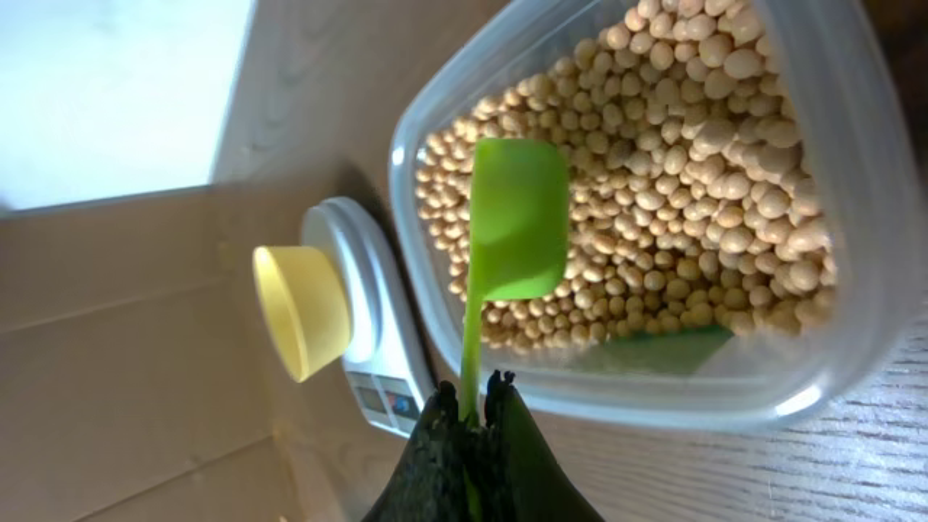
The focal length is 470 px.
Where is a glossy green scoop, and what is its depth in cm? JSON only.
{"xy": [518, 218], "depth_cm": 11.2}
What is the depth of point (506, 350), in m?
0.185
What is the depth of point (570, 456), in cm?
26.0
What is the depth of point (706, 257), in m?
0.124
